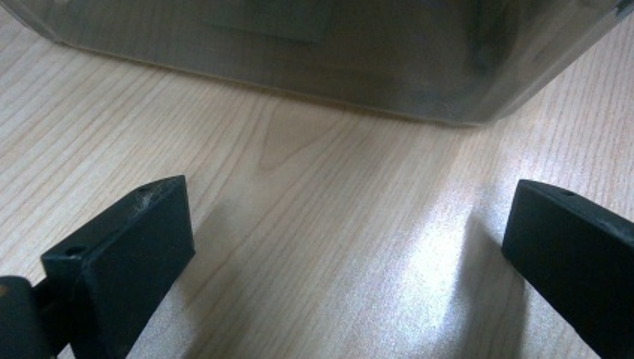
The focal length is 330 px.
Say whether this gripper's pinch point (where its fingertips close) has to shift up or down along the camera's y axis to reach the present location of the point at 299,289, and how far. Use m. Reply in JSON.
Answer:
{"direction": "down", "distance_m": 0.023}

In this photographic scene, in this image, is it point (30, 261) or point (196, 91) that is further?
point (196, 91)

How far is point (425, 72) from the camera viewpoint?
0.279 feet

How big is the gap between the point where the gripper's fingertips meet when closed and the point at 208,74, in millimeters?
68

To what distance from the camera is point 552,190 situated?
0.075 metres

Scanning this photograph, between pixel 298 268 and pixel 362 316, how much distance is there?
0.022 metres

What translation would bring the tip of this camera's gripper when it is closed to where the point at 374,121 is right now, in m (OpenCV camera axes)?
(0.011, -0.028, 0.001)

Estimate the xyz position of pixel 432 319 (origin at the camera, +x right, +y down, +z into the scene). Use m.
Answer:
(0.031, 0.038, 0.088)

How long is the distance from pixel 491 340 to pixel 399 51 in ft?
0.259

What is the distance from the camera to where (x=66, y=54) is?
128 mm

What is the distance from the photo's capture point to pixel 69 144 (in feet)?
0.362

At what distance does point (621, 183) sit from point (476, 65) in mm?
73

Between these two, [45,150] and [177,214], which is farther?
[45,150]

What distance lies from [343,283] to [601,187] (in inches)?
3.56

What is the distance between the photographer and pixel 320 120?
4.54 inches

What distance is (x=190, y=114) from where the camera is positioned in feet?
0.380

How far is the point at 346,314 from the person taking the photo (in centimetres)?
8.8

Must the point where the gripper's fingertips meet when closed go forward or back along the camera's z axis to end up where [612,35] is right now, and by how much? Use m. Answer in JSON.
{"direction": "forward", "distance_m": 0.021}

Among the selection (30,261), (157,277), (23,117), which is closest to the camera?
(157,277)

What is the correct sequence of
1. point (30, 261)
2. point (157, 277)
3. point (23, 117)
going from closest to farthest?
point (157, 277), point (30, 261), point (23, 117)

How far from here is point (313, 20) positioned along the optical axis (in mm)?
78

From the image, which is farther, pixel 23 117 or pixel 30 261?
pixel 23 117

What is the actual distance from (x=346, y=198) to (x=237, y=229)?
0.114 ft

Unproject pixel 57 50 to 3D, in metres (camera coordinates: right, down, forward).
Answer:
(-0.104, -0.052, 0.129)

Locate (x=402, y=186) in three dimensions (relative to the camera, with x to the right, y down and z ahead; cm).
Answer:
(2.8, 0.2, 10.5)

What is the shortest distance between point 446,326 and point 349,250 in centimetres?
3.3

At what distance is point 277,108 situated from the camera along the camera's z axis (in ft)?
0.385
